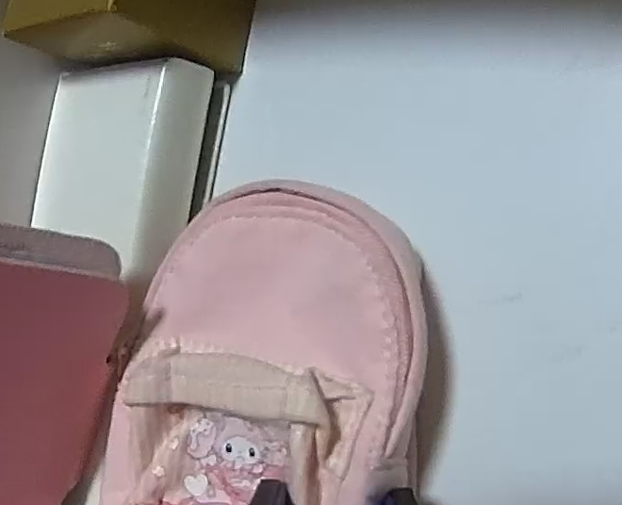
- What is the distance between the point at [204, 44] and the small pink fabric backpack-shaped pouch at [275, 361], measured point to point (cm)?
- 9.8 cm.
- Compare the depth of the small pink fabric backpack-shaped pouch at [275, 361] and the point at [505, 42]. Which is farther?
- The point at [505, 42].
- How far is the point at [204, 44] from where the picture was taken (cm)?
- 19.0 cm.
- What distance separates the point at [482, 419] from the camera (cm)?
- 15.2 cm.
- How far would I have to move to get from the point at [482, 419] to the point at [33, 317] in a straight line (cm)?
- 10.5 cm.
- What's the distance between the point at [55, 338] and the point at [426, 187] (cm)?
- 9.6 cm.
